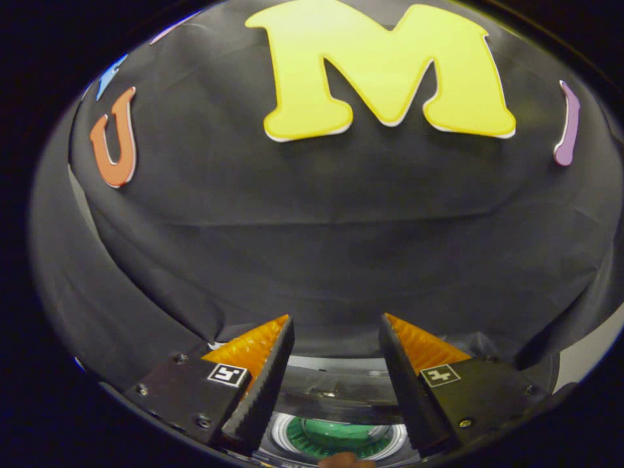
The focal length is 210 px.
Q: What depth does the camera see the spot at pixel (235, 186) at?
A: ~341 mm
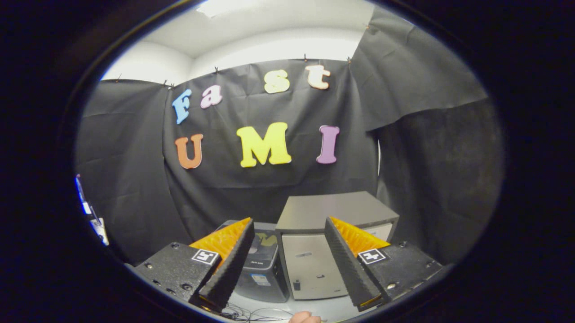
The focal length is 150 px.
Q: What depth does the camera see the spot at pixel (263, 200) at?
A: ~919 mm
